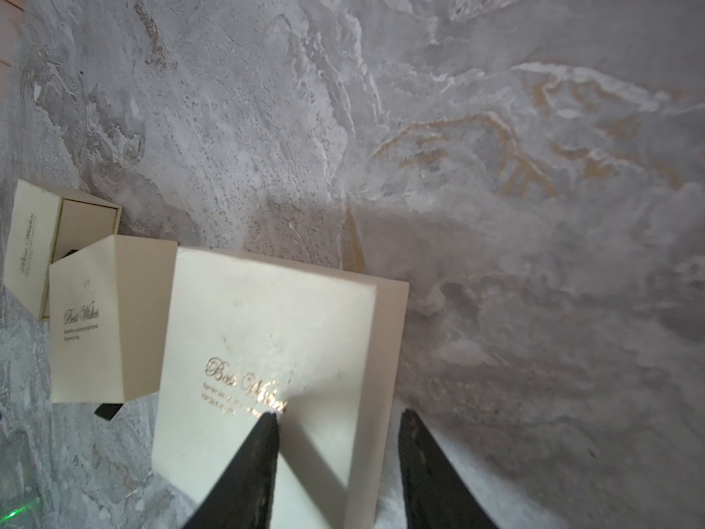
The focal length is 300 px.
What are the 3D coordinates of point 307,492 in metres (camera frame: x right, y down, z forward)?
(-0.014, 0.065, 0.090)

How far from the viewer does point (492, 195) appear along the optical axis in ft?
0.34

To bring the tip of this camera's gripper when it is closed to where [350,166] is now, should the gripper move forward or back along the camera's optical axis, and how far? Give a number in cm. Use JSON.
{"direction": "forward", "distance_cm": 3.3}

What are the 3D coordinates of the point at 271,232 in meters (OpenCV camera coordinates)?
(-0.041, -0.015, 0.147)

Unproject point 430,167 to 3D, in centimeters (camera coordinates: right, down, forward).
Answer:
(2.9, -3.5, 11.4)

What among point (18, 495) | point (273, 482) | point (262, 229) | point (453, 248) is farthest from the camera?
point (18, 495)

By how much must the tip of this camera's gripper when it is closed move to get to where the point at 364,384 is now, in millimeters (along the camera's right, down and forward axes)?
(6, -17, -9)

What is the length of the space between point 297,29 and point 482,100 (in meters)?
0.10

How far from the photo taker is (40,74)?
11.35 inches

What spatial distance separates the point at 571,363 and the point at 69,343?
0.24 m

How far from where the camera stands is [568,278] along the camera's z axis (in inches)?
3.71

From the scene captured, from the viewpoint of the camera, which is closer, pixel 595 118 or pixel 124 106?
pixel 595 118

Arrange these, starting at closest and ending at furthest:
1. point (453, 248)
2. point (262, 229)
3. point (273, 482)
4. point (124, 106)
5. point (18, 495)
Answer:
point (273, 482), point (453, 248), point (262, 229), point (124, 106), point (18, 495)

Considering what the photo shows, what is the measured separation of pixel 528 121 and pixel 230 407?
0.14 m

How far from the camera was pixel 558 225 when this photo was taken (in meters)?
0.10

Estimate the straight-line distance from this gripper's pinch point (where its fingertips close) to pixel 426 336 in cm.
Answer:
4.3

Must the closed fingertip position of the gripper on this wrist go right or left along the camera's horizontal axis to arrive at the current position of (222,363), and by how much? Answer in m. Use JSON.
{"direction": "left", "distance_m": 0.045}

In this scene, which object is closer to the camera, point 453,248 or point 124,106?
point 453,248

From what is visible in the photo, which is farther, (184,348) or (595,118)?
(184,348)

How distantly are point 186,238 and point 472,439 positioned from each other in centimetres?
17.4

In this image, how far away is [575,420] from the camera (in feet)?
0.30

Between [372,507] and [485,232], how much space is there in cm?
10.3

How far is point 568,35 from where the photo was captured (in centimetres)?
9.6

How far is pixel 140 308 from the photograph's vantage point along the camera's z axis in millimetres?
154

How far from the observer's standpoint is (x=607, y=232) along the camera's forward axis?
0.09 m

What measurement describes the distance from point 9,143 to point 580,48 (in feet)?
1.73

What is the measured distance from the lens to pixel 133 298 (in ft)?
0.49
